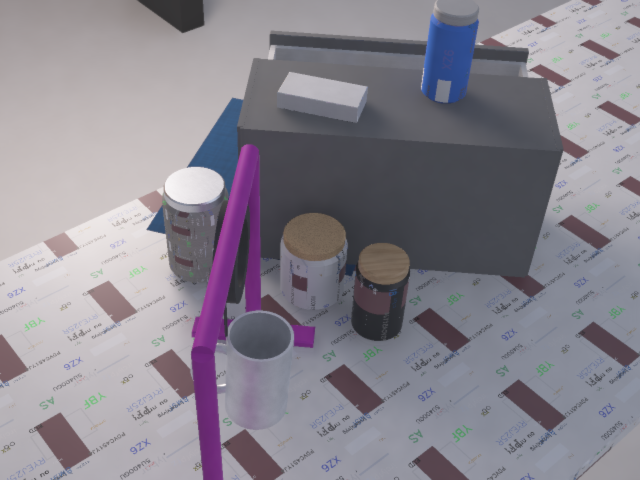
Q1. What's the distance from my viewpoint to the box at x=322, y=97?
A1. 43.7 inches

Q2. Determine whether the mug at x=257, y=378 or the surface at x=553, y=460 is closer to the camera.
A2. the mug at x=257, y=378

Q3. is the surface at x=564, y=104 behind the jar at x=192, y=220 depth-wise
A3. yes

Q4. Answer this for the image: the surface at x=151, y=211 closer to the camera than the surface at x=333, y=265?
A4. no

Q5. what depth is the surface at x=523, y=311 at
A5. 46.8 inches

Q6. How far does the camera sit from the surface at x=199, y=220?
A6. 44.1 inches

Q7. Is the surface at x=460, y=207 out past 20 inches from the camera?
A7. yes

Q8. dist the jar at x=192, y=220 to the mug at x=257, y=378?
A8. 12.6 inches

